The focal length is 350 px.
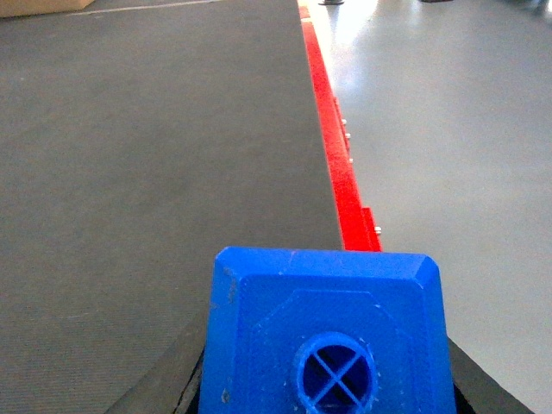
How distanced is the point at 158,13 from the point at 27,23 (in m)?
0.430

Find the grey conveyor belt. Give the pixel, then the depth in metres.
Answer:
[147, 163], 0.513 metres

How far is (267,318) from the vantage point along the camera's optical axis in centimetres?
6.4

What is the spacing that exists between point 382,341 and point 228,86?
679 millimetres

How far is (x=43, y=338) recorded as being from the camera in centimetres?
32.0

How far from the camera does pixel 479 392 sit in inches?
2.44

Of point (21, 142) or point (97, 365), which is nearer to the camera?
point (97, 365)

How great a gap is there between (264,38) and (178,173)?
524 mm

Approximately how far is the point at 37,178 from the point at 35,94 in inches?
12.99

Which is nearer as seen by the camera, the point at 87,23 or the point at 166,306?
the point at 166,306

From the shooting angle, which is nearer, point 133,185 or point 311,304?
point 311,304

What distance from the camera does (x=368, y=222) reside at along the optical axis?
383 mm

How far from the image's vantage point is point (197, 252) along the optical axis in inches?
14.92

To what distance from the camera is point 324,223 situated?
39.4 centimetres

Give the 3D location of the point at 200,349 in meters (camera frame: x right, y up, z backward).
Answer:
(-0.017, -0.027, -0.070)

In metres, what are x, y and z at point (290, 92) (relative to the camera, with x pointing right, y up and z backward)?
(0.012, 0.224, -0.633)

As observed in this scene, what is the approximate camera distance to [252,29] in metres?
0.889

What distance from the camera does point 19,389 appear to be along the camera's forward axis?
28.9cm
